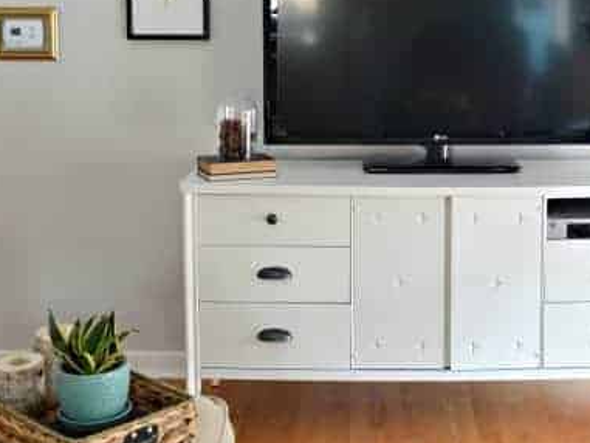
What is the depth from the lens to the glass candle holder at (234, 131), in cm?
285.0
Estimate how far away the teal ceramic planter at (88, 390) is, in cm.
159.5
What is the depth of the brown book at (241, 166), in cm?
277.1
